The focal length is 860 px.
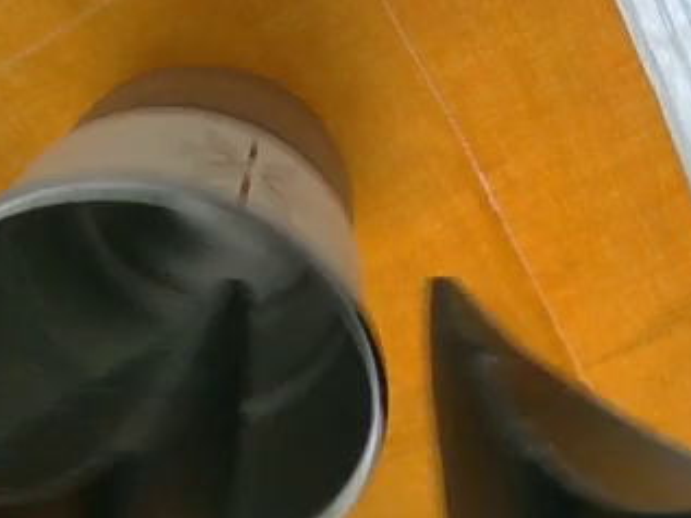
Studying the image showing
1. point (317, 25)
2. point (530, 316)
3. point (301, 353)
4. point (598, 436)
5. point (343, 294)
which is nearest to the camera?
point (598, 436)

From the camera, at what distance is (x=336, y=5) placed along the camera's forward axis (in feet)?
0.630

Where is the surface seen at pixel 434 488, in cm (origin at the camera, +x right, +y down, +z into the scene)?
(2.7, 6.9, 26.4)

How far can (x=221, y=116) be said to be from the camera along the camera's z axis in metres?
0.152

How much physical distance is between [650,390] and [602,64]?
9.8cm

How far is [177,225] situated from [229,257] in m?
0.016

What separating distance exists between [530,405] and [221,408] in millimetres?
41

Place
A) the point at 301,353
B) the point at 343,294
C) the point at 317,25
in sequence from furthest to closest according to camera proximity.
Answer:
the point at 317,25 → the point at 301,353 → the point at 343,294

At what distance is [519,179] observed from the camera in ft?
0.695

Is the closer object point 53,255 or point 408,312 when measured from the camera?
point 53,255

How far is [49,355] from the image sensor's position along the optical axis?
0.179 m

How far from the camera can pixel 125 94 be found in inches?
7.17

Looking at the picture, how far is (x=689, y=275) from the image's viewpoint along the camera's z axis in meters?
0.222

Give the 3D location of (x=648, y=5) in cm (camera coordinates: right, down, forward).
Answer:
(6.9, -5.8, 18.9)

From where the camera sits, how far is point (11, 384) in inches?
6.63

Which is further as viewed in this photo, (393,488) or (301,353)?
(393,488)

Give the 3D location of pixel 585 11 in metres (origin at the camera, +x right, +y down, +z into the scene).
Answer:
(0.055, -0.056, 0.190)

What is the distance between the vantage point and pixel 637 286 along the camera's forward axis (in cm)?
22.4

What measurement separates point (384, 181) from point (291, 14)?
4.8cm

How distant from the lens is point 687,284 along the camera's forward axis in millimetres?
223

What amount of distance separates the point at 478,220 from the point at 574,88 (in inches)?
1.63

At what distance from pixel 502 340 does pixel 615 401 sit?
0.476ft
